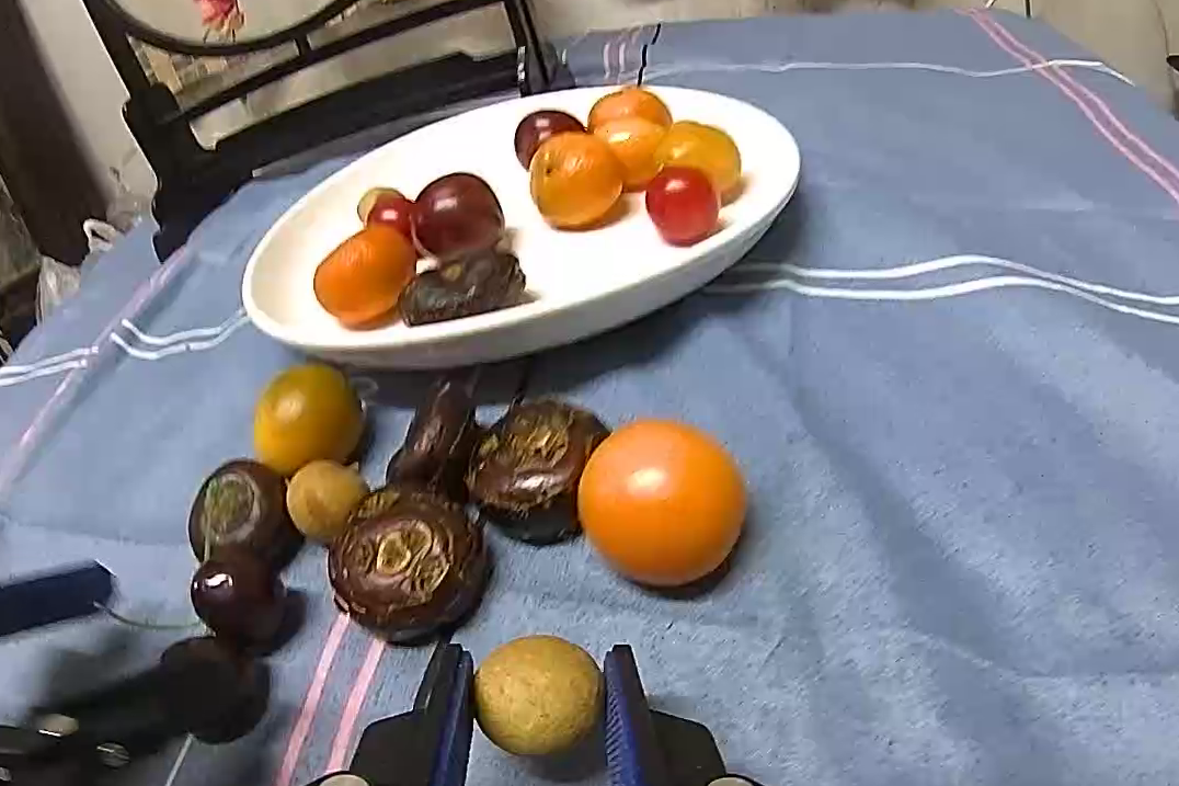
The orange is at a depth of 14.3 cm.
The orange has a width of 3.9 cm.
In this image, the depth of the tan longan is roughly 11.2 cm.
